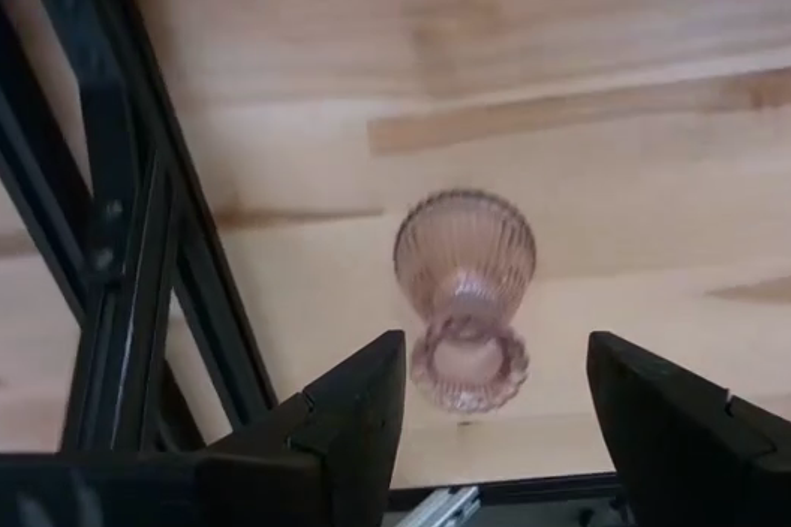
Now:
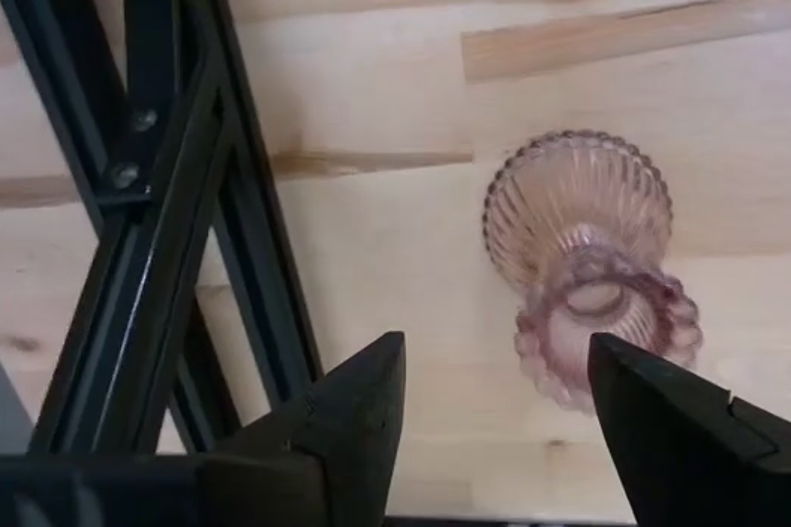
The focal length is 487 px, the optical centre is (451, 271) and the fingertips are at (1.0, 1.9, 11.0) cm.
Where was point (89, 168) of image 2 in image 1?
[56, 244]
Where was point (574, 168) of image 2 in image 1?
[460, 221]
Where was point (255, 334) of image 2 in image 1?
[212, 362]
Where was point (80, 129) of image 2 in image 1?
[45, 211]
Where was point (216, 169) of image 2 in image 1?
[172, 237]
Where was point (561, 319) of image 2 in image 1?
[446, 346]
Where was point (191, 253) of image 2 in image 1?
[159, 312]
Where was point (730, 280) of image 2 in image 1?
[580, 295]
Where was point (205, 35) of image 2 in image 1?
[154, 131]
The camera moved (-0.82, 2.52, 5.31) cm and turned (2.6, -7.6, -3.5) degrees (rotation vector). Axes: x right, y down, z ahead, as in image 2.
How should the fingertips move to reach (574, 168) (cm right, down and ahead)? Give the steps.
Same point in image 1: (460, 221)
Lens distortion: small
Corrected for the turn = (460, 221) rotated by (-2.6, 7.6, 3.5) degrees = (527, 245)
Shift in y = 245 − 168 = 77 px
Pixels from centre = 245 − 271 = -26 px
Depth = (focal length × move down − pixels from centre × move ahead) / shift = (487 × 2.52 − (-26) × 5.31) / 77 = (1227.24 − (-138.06)) / 77 = 1365.3 / 77 = 17.7 cm
Right of the camera = (x − centre x) × depth / focal length = (574 − 451) × 17.7 / 487 = 4.5 cm
Down from the camera = (y − centre y) × depth / focal length = (168 − 271) × 17.7 / 487 = -3.7 cm
Offset = (right, down, depth) − fingertips = (4.5, -3.7, 17.7) − (1.0, 1.9, 11.0) = (3.5, -5.6, 6.7) cm
Between the fingers? no
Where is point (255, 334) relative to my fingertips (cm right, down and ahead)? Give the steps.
Same point in image 1: (212, 362)
Lens distortion: small
Corrected for the turn = (212, 362) rotated by (-2.6, 7.6, 3.5) degrees = (281, 367)
Shift in y = 367 − 334 = 33 px
Pixels from centre = 367 − 271 = 96 px
Depth = (focal length × move down − pixels from centre × move ahead) / shift = (487 × 2.52 − 96 × 5.31) / 33 = (1227.24 − 509.76) / 33 = 717.48 / 33 = 21.7 cm
Right of the camera = (x − centre x) × depth / focal length = (255 − 451) × 21.7 / 487 = -8.7 cm
Down from the camera = (y − centre y) × depth / focal length = (334 − 271) × 21.7 / 487 = 2.8 cm
Offset = (right, down, depth) − fingertips = (-8.7, 2.8, 21.7) − (1.0, 1.9, 11.0) = (-9.7, 0.9, 10.7) cm
Between the fingers? no
